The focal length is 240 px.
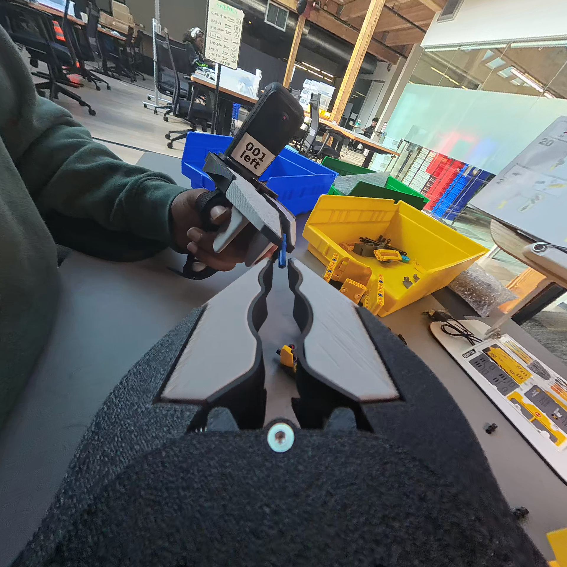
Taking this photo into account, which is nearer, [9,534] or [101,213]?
[9,534]

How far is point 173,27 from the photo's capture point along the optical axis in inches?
190.57

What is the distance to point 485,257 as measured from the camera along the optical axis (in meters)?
3.428

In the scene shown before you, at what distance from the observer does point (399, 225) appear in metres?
0.574

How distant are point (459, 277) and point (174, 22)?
23.910 ft

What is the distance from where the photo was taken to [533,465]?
0.246 meters

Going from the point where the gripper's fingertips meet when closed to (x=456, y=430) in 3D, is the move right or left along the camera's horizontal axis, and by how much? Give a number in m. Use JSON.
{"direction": "right", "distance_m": 0.041}

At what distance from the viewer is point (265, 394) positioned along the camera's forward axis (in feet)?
0.709

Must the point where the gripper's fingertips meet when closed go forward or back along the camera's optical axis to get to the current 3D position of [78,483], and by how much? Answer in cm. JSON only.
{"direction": "back", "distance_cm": 10.5}

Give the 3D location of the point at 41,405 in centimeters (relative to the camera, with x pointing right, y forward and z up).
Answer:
(-16.7, 16.5, -8.4)

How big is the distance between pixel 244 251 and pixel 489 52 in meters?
6.119

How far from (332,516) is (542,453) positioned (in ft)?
1.215

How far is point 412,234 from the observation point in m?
0.553

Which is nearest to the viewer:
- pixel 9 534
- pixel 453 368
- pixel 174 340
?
pixel 174 340

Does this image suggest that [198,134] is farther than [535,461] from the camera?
Yes

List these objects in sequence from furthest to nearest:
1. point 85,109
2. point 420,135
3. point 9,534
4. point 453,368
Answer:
point 420,135 > point 85,109 > point 453,368 > point 9,534

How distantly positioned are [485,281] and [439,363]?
0.290 metres

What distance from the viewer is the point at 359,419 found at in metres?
0.061

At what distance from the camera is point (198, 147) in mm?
478

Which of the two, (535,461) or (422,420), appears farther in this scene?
(535,461)

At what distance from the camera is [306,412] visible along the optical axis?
216 millimetres

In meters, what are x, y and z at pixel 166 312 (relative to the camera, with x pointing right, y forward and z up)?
(-0.125, 0.254, -0.031)

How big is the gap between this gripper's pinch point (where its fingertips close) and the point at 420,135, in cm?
613.7

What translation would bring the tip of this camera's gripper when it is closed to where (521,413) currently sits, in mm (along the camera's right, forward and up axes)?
(290, 137, -173)

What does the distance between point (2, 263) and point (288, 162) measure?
0.609 metres

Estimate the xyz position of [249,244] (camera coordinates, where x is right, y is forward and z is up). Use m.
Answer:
(-0.034, 0.236, 0.039)

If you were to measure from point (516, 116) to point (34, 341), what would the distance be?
17.382ft
